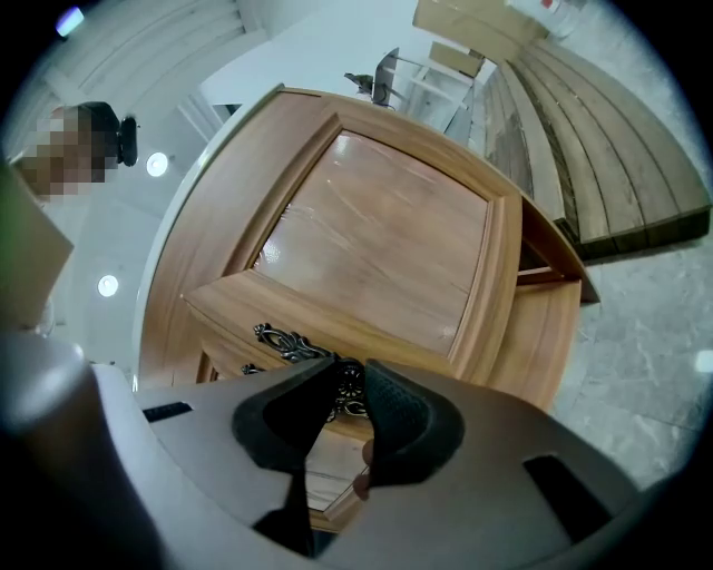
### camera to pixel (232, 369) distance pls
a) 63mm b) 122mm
b) 122mm

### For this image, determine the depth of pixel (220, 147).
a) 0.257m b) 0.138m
b) 0.138m

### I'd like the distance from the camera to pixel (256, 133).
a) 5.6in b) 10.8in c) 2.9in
a) 5.6in

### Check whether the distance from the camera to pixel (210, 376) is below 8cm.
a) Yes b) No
b) No

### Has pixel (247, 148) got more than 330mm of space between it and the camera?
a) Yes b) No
b) No

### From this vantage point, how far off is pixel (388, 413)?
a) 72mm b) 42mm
a) 72mm

